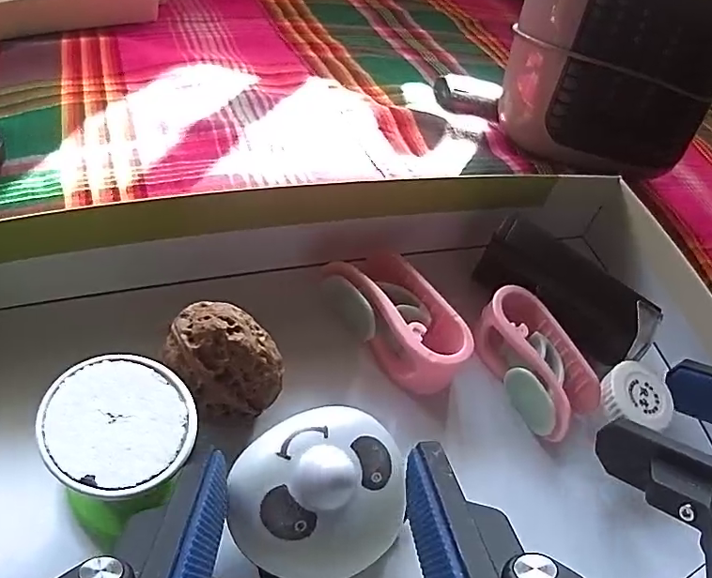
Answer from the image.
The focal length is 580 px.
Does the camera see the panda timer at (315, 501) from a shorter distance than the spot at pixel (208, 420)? yep
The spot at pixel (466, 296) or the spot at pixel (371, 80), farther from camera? the spot at pixel (371, 80)
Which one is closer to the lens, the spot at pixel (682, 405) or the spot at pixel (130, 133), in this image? the spot at pixel (682, 405)
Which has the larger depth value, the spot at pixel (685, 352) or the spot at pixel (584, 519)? the spot at pixel (685, 352)
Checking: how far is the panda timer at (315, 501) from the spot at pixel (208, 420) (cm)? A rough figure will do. 4 cm
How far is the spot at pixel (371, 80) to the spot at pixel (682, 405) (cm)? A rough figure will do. 22 cm
